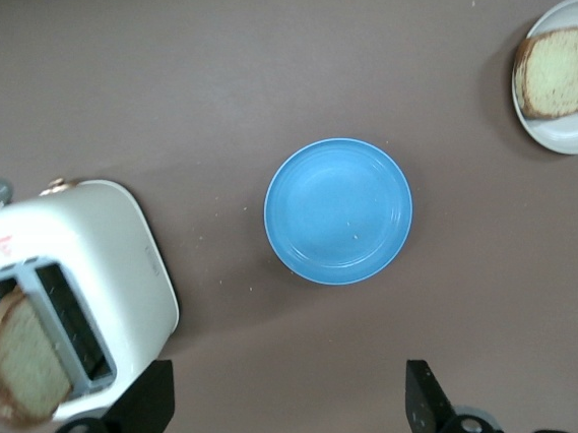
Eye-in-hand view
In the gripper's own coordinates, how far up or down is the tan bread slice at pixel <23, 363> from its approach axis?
Down 0.080m
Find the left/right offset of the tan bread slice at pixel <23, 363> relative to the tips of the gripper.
Left 0.246m
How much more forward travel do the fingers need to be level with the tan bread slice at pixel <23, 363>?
0.171m
